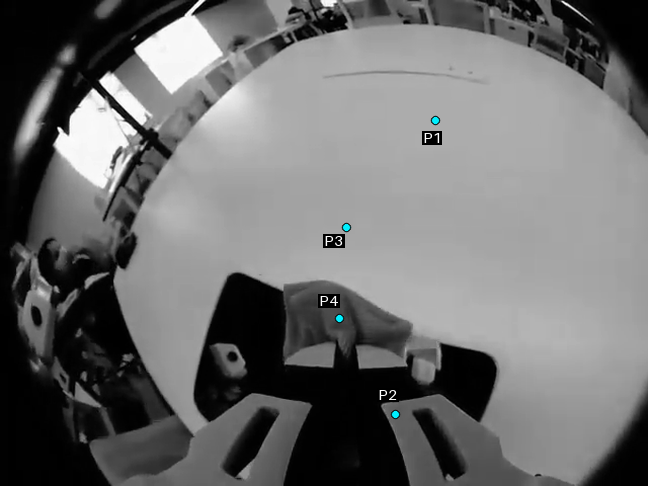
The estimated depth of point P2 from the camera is 0.050 m.
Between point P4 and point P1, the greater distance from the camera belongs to point P1.
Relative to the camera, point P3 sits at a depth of 0.171 m.
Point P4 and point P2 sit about 0.069 m from each other.
